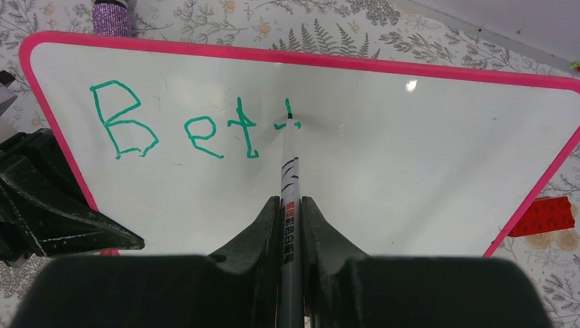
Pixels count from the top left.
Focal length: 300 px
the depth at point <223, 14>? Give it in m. 0.397
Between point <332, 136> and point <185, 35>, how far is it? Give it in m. 0.303
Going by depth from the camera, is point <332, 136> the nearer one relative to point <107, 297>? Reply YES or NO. NO
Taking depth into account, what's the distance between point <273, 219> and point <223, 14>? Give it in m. 0.374
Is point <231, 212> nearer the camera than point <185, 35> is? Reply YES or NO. YES
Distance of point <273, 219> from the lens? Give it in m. 0.112
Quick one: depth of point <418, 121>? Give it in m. 0.182
